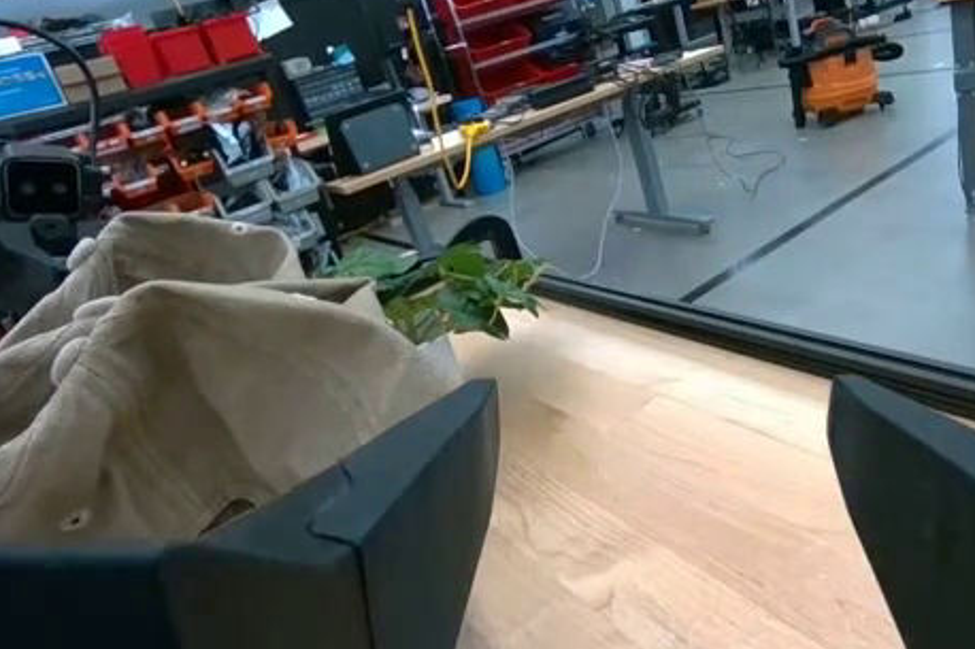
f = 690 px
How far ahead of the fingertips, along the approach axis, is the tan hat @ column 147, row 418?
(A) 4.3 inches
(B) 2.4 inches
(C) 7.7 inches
A
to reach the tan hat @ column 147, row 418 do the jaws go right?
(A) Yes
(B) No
B
